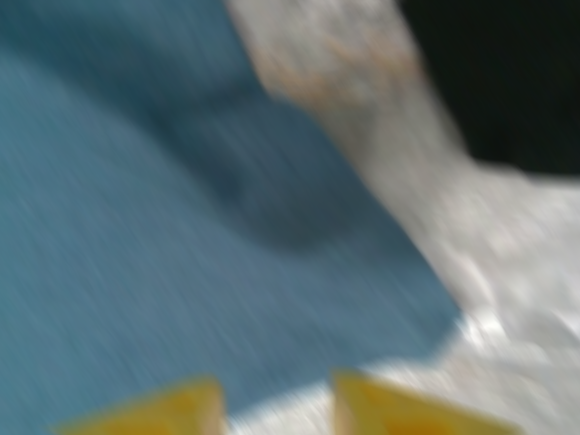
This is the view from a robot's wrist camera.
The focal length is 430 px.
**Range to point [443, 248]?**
Approx. 0.143 m.

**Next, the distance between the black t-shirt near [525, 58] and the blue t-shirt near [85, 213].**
Approx. 0.148 m.

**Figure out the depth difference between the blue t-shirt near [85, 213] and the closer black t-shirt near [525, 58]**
Approx. 0.026 m.

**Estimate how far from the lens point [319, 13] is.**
Approx. 0.132 m.

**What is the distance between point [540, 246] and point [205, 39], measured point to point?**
Approx. 0.126 m.

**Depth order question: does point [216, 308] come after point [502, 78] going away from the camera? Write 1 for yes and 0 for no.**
1

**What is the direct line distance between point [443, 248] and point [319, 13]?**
Approx. 0.084 m.

